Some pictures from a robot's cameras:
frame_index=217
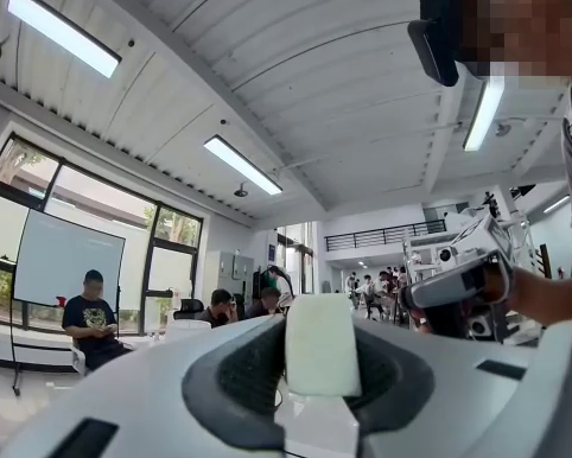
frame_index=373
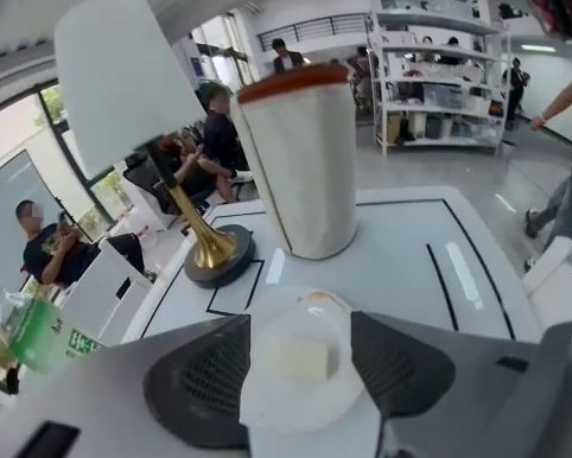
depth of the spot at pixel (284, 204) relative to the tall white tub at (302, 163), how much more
My estimate is 0.04 metres.
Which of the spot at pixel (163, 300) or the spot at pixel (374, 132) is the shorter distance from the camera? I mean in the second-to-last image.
The closer one is the spot at pixel (374, 132).
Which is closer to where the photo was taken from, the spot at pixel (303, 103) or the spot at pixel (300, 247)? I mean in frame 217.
Going with the spot at pixel (303, 103).
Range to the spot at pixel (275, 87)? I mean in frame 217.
Somewhere near 1.36 metres.
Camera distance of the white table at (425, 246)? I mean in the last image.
About 0.22 metres.
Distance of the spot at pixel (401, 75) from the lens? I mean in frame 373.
I'd estimate 1.53 metres.
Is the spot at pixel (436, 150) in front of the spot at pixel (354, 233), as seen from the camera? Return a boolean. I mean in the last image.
False
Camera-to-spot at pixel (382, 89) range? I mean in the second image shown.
1.65 metres, roughly.
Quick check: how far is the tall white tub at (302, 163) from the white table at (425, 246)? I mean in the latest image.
I'd say 0.22 metres.
